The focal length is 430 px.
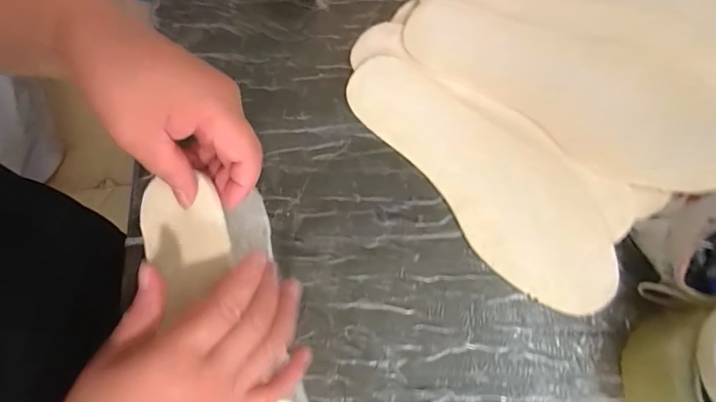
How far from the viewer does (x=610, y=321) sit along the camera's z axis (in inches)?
13.06

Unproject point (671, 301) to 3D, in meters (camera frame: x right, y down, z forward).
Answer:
(0.238, 0.076, 0.329)

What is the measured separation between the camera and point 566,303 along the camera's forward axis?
0.335m

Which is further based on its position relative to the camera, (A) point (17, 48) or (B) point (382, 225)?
(B) point (382, 225)

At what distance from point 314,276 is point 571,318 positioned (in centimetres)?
20.3

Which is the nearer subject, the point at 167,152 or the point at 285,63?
the point at 167,152

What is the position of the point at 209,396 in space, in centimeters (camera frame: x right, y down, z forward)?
(-8.1, 10.6, 23.5)

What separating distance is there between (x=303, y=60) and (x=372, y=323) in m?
0.249

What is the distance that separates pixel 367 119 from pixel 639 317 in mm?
270

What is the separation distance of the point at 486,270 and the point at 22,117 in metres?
1.426

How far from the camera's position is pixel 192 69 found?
0.245m

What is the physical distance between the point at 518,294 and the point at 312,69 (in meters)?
0.270

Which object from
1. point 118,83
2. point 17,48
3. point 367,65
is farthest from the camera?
point 367,65

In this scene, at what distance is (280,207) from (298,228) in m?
0.024

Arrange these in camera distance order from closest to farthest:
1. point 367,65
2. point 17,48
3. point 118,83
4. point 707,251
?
point 118,83 < point 17,48 < point 707,251 < point 367,65

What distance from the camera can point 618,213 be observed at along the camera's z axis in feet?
1.101

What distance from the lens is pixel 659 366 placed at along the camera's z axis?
0.298 meters

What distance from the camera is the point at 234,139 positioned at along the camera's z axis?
250 millimetres

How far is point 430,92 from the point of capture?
15.12 inches

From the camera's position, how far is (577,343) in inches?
12.93

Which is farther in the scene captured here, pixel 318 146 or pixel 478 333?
pixel 318 146

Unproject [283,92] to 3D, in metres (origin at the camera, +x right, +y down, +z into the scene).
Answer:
(-0.069, -0.101, 0.403)

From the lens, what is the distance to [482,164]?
0.369 m
